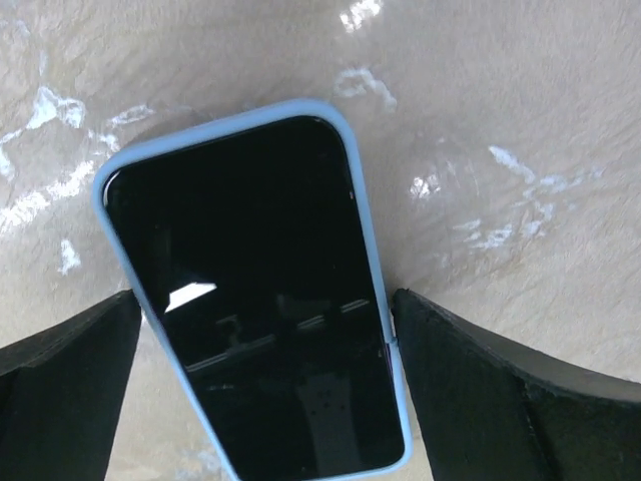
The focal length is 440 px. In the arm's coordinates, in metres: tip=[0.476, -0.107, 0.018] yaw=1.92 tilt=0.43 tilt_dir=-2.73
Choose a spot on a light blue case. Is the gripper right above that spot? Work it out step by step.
Light blue case: pixel (297, 107)
Spot straight below the gripper: (263, 323)
Error right in the image ~ 0.010 m
Error up in the image ~ 0.070 m
Image right, in the arm's axes = (cos(yaw), sin(yaw)) = (cos(1.92), sin(1.92)) = (-0.342, 0.940)
Image up, in the arm's axes = (-sin(yaw), cos(yaw)) = (-0.940, -0.342)
Move = error right * image right + error up * image up = 0.010 * (-0.342, 0.940) + 0.070 * (-0.940, -0.342) = (-0.069, -0.015) m
Goal = tip + move = (0.476, -0.107) + (-0.069, -0.015) = (0.407, -0.122) m
Distance to move = sqrt((-0.069)**2 + (-0.015)**2) = 0.071 m
Lined up (within 0.02 m)? 0.071 >= 0.02, so no
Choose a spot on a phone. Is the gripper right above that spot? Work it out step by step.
Phone: pixel (230, 199)
Spot straight below the gripper: (263, 323)
Error right in the image ~ -0.009 m
Error up in the image ~ 0.045 m
Image right, in the arm's axes = (cos(yaw), sin(yaw)) = (cos(1.92), sin(1.92)) = (-0.342, 0.940)
Image up, in the arm's axes = (-sin(yaw), cos(yaw)) = (-0.940, -0.342)
Move = error right * image right + error up * image up = -0.009 * (-0.342, 0.940) + 0.045 * (-0.940, -0.342) = (-0.039, -0.024) m
Goal = tip + move = (0.476, -0.107) + (-0.039, -0.024) = (0.437, -0.131) m
Distance to move = sqrt((-0.039)**2 + (-0.024)**2) = 0.046 m
Lined up (within 0.02 m)? 0.046 >= 0.02, so no
